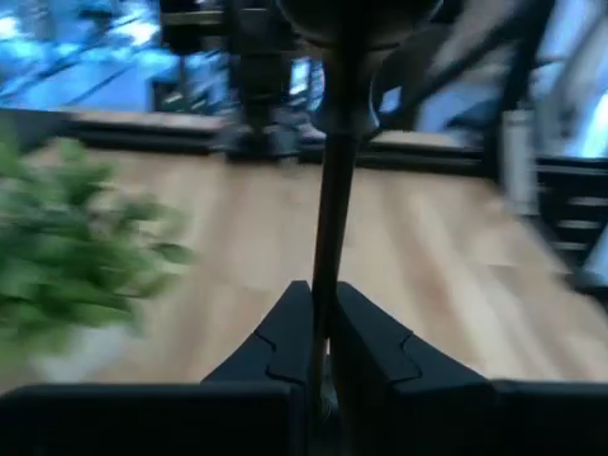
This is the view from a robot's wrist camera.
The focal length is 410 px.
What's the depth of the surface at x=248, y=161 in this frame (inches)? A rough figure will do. The camera is separated from the surface at x=248, y=161 by 26 in.
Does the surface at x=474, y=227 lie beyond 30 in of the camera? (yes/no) No
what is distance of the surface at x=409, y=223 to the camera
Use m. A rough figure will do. From the viewpoint of this photo, the surface at x=409, y=223 is 0.54 m away.
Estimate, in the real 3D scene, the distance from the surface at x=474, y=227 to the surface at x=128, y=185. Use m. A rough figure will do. Measured point to point, the surface at x=474, y=227 and the surface at x=128, y=185 are 0.47 m apart.
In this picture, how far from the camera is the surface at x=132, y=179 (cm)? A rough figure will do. The camera sees the surface at x=132, y=179 at a depth of 57 cm.
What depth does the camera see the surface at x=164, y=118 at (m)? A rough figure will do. The surface at x=164, y=118 appears at a camera distance of 0.81 m.
